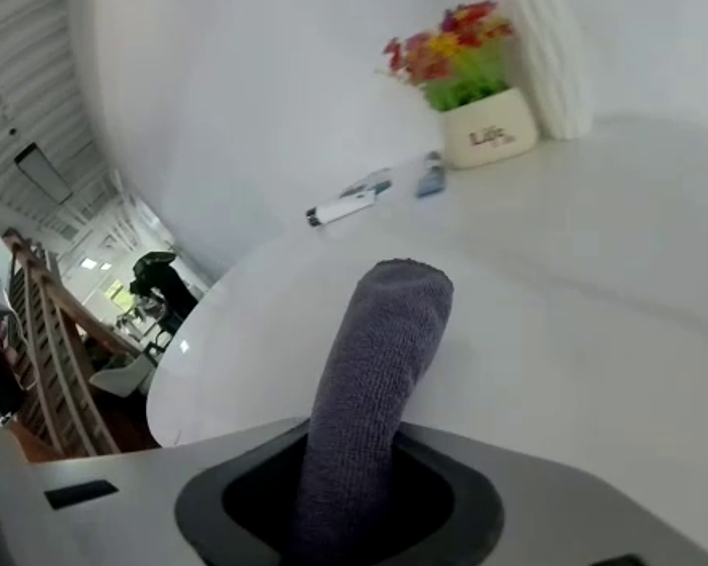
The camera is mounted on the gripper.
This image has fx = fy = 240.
Question: What's the range from the camera to the cloth located at column 382, row 337 in inches? No need to be exact. Reply in plain English.
Answer: 4 in from the camera.

Question: How far does the spot at pixel column 488, row 281 lie from the point of view of this shot in inches? No need to be exact. Reply in plain English.
Answer: It's 6 in away.

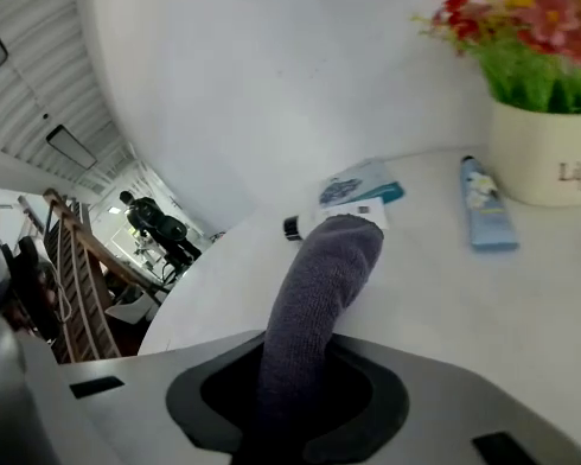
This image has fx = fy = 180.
Question: What's the range from the camera to the dark grey knitted cloth located at column 319, row 285 in inches? No need to be exact. Reply in plain English.
Answer: 3 in from the camera.

Question: How far does the spot at pixel column 453, row 206 lie from the point of view of this shot in inches? No need to be exact. Reply in plain English.
Answer: It's 5 in away.

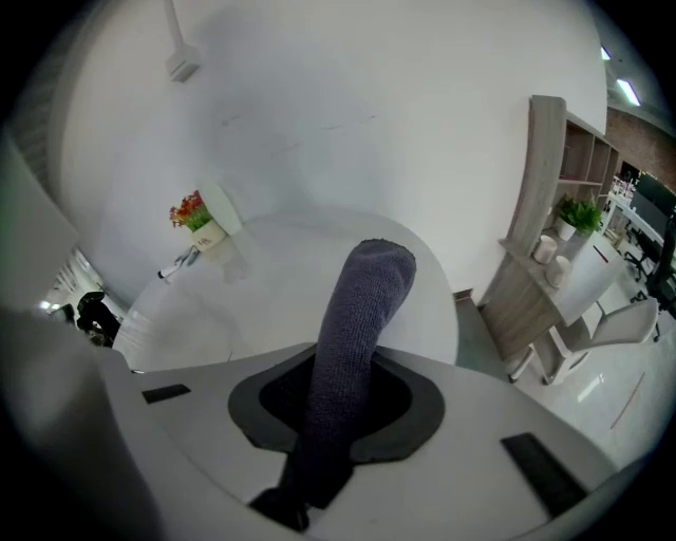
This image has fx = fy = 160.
Question: What's the range from the camera to the cloth located at column 364, row 306 in inches? No need to be exact. Reply in plain English.
Answer: 4 in from the camera.

Question: How far does the table located at column 264, row 295 lie from the point of view of this shot in inches? No need to be exact. Reply in plain English.
Answer: It's 9 in away.

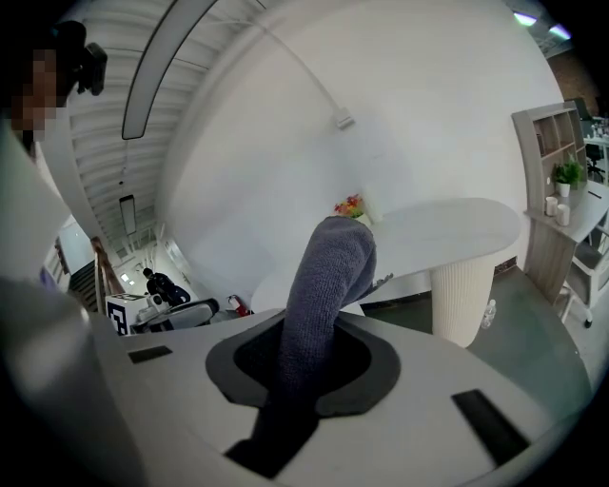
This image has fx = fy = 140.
Question: What's the range from the camera to the spot at pixel column 304, row 141 in inches? No need to be exact. Reply in plain English.
Answer: 30 in from the camera.

Question: How far does the grey cloth located at column 328, row 275 lie from the point of view of this shot in inches? No need to be exact. Reply in plain English.
Answer: It's 3 in away.

